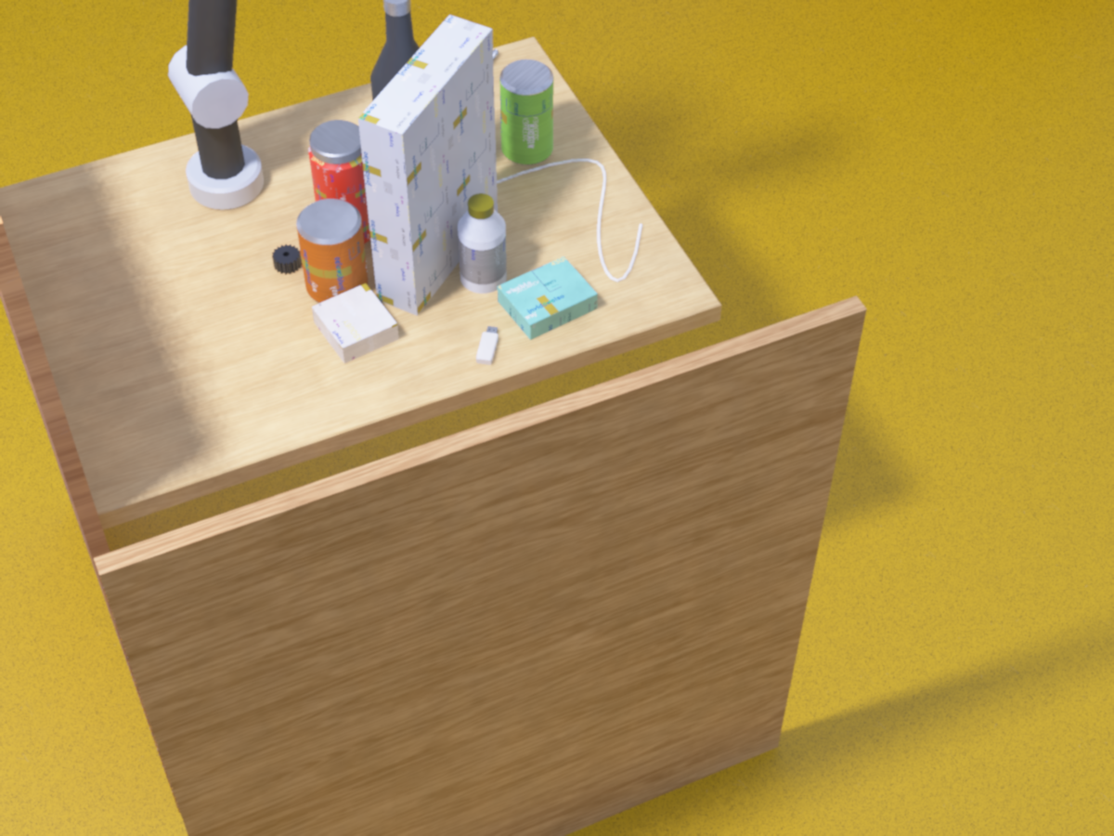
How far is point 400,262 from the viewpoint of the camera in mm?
2024

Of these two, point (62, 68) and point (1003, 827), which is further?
point (62, 68)

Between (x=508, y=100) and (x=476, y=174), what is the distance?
0.137 m

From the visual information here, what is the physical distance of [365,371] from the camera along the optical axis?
202.8 centimetres

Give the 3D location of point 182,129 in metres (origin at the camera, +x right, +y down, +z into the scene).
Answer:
(-0.686, -0.528, 3.258)

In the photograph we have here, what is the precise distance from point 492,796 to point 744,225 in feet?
4.202

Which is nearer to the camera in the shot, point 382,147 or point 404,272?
point 382,147

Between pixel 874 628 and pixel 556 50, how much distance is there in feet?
4.541

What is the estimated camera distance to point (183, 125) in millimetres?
3265

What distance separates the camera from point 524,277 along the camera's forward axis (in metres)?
2.085

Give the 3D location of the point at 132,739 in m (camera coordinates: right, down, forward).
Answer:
(-0.586, 0.444, 2.456)

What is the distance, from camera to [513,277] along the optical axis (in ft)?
6.967

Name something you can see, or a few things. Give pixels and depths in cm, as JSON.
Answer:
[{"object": "can", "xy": [526, 111], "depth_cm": 217.6}, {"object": "box", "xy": [355, 323], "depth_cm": 203.6}]

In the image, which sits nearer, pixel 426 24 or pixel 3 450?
pixel 3 450

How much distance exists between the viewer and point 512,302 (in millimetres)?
2060

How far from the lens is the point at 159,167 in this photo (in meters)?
2.243

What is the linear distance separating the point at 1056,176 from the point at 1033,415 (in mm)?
575

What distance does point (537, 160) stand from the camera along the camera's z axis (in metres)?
2.241
